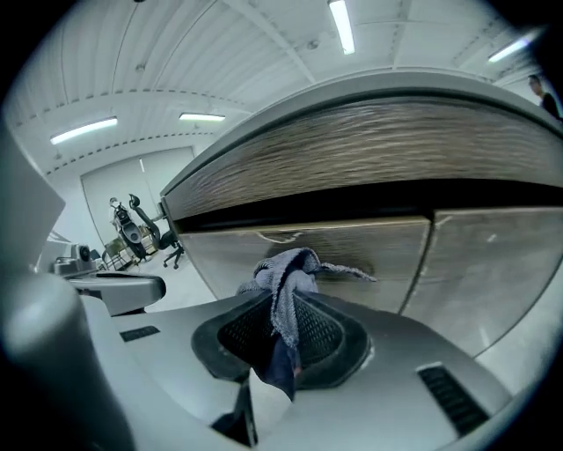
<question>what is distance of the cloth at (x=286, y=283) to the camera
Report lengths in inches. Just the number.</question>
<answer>3.9</answer>
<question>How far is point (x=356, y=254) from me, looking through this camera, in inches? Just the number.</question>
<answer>3.9</answer>
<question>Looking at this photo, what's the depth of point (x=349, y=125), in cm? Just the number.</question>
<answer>6.2</answer>
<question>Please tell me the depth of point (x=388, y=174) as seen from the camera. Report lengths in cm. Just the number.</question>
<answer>6.5</answer>
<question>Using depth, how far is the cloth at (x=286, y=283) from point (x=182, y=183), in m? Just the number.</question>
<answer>0.186</answer>
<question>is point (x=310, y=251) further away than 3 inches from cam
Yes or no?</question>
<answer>Yes.</answer>
